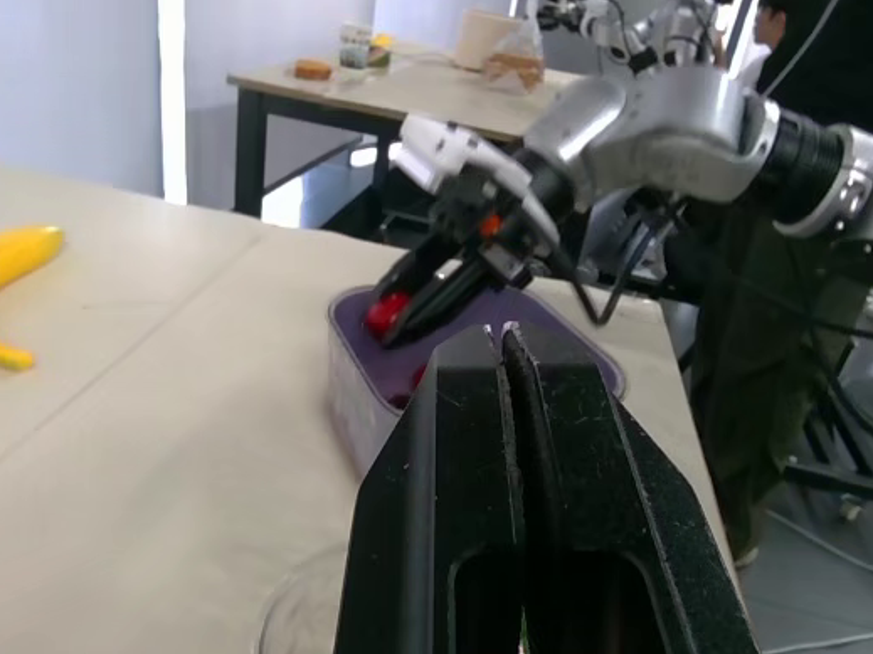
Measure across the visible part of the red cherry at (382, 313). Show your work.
Physical size ≈ 2.5 cm
Edge pixels: (370, 331), (397, 293)
Size in the image = √((397 − 370)² + (331 − 293)²) = 47 px
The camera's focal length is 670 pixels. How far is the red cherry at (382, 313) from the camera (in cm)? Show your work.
Depth = focal length × physical size / size in the image = 670 × 2.5 / 47 = 35.6 cm
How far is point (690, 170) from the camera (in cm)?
34.8
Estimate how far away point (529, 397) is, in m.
0.073
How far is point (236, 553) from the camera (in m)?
0.308
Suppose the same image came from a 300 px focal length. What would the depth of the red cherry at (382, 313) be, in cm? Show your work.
Depth = focal length × physical size / size in the image = 300 × 2.5 / 47 = 16.0 cm
